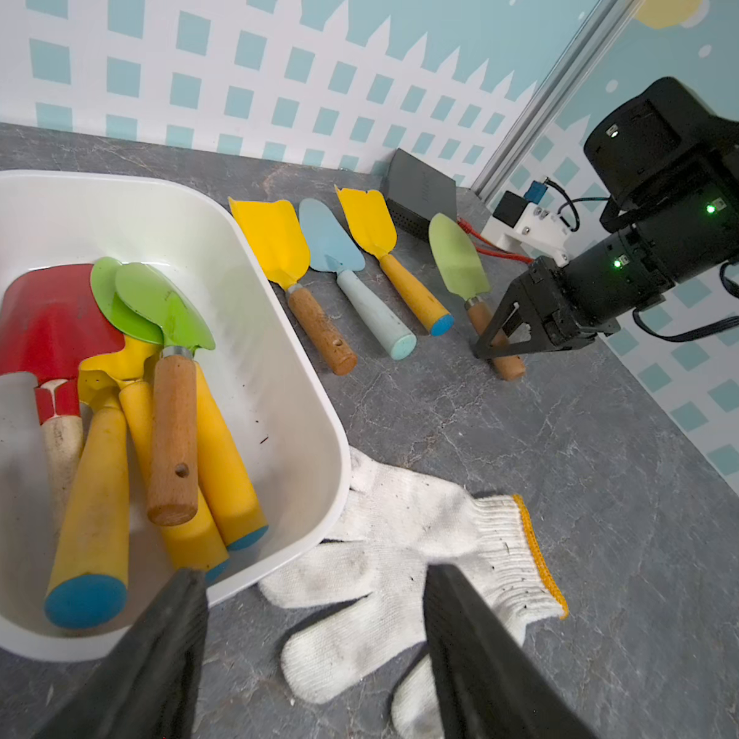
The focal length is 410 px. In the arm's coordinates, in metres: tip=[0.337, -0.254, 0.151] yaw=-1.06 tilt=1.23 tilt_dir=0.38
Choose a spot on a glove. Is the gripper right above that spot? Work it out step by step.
Glove: pixel (417, 533)
Where the gripper would land: (202, 674)
Gap right in the picture: about 0.126 m
Gap up in the picture: about 0.076 m
Picture right, in the arm's axes = (cos(yaw), sin(yaw)) = (cos(-1.06), sin(-1.06)) = (0.489, -0.872)
Picture up, in the arm's axes = (-sin(yaw), cos(yaw)) = (0.872, 0.489)
Move = gap right * picture right + gap up * picture up = 0.126 * (0.489, -0.872) + 0.076 * (0.872, 0.489) = (0.128, -0.073) m
Target = tip + move = (0.337, -0.254) + (0.128, -0.073) = (0.465, -0.327) m
Distance to move = sqrt(0.128^2 + (-0.073)^2) = 0.147 m
Lined up (within 0.02 m)? 0.147 >= 0.02, so no
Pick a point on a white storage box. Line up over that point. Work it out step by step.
White storage box: pixel (123, 183)
Where the gripper would land: (202, 674)
Gap right in the picture: about -0.104 m
Gap up in the picture: about 0.229 m
Picture right, in the arm's axes = (cos(yaw), sin(yaw)) = (cos(-1.06), sin(-1.06)) = (0.489, -0.872)
Picture up, in the arm's axes = (-sin(yaw), cos(yaw)) = (0.872, 0.489)
Move = gap right * picture right + gap up * picture up = -0.104 * (0.489, -0.872) + 0.229 * (0.872, 0.489) = (0.149, 0.203) m
Target = tip + move = (0.337, -0.254) + (0.149, 0.203) = (0.486, -0.051) m
Distance to move = sqrt(0.149^2 + 0.203^2) = 0.252 m
Lined up already (within 0.02 m)? 0.252 >= 0.02, so no
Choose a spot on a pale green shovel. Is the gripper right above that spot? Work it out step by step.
Pale green shovel: pixel (457, 258)
Where the gripper would land: (202, 674)
Gap right in the picture: about 0.202 m
Gap up in the picture: about 0.343 m
Picture right, in the arm's axes = (cos(yaw), sin(yaw)) = (cos(-1.06), sin(-1.06)) = (0.489, -0.872)
Picture up, in the arm's axes = (-sin(yaw), cos(yaw)) = (0.872, 0.489)
Move = gap right * picture right + gap up * picture up = 0.202 * (0.489, -0.872) + 0.343 * (0.872, 0.489) = (0.398, -0.008) m
Target = tip + move = (0.337, -0.254) + (0.398, -0.008) = (0.735, -0.262) m
Distance to move = sqrt(0.398^2 + (-0.008)^2) = 0.398 m
Lined up (within 0.02 m)? 0.398 >= 0.02, so no
